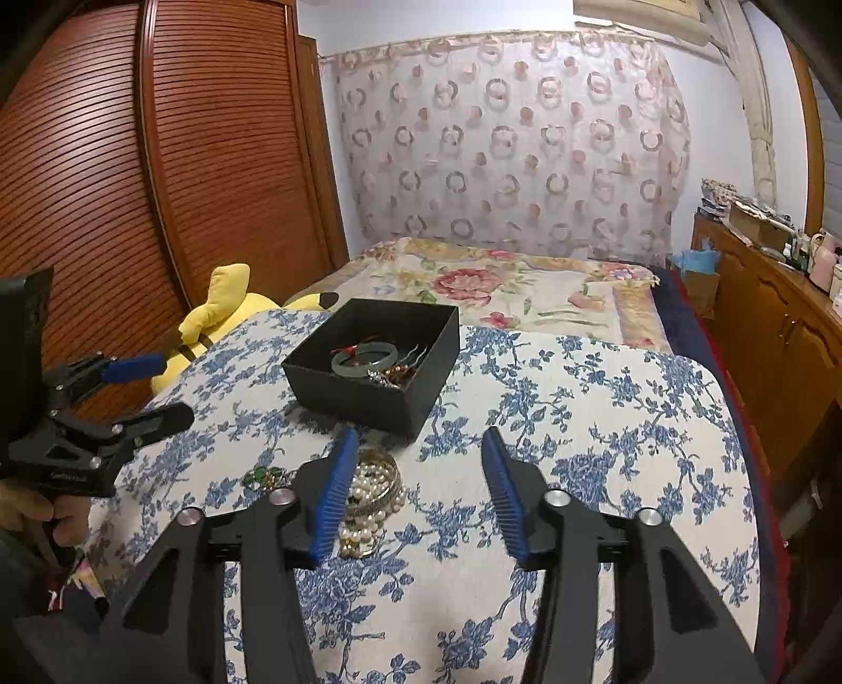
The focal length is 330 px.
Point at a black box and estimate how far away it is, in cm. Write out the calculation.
Position in the image: (404, 324)
Edges: (306, 338), (447, 376)
Size in pixels = sqrt((447 - 306)**2 + (376 - 338)**2) = 146 px
True size ~ 14.4 cm
Distance from the camera = focal length * true size / size in pixels = 330 * 14.4 / 146 = 32.5 cm
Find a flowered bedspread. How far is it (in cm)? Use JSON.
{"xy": [504, 290], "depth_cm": 110.2}
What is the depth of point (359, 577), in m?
0.172
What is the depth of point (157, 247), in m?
0.681
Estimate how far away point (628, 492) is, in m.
0.188
